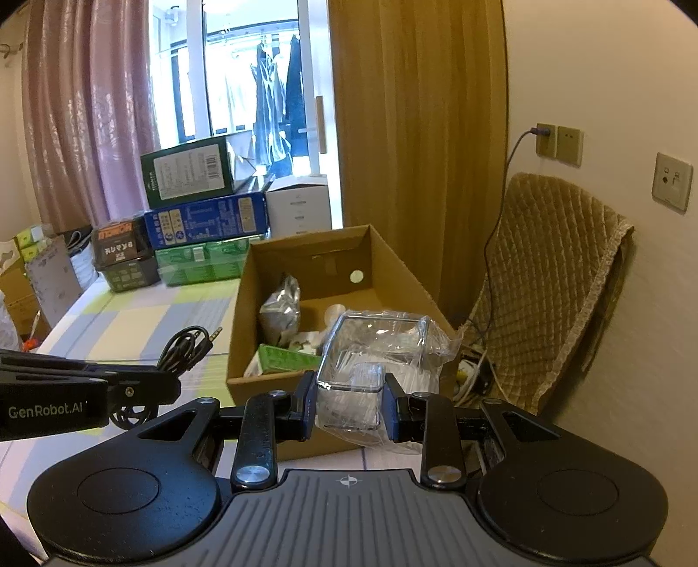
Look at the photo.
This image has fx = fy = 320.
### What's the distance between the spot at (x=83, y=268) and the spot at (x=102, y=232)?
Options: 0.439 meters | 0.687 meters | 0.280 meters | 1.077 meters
1.077 meters

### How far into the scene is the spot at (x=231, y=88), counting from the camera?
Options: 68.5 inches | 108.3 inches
68.5 inches

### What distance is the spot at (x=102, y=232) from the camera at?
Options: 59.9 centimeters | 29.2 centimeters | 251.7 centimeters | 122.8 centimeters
59.9 centimeters

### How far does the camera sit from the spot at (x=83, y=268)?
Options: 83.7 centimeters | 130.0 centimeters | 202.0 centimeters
130.0 centimeters

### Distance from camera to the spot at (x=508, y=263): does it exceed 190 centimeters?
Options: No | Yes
No

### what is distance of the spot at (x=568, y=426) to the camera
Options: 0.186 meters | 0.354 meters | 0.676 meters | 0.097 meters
0.676 meters

